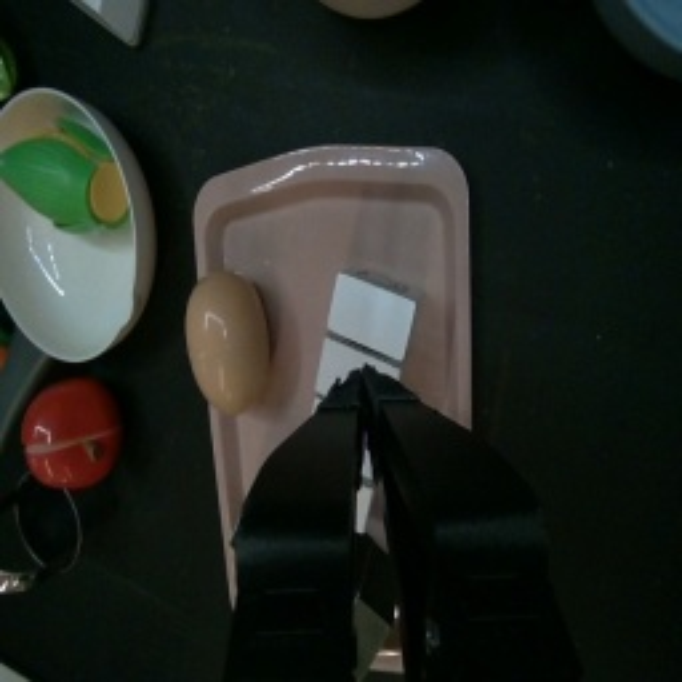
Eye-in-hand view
Not the pixel distance, the real one: how far is the red ball at (70,427) from the white sushi roll at (371,321)? Round it. 20 cm
The tan bun at (230,339): how wide? Round it. 4 cm
For my depth test, please say which of the white bowl at (33,281) and the white sushi roll at (371,321) is the farther object. the white bowl
Distance of the pink tray at (334,177) from the lens? Round it. 22 cm
So how far away from us is the red ball at (70,427) in this picture? Round it. 26 cm
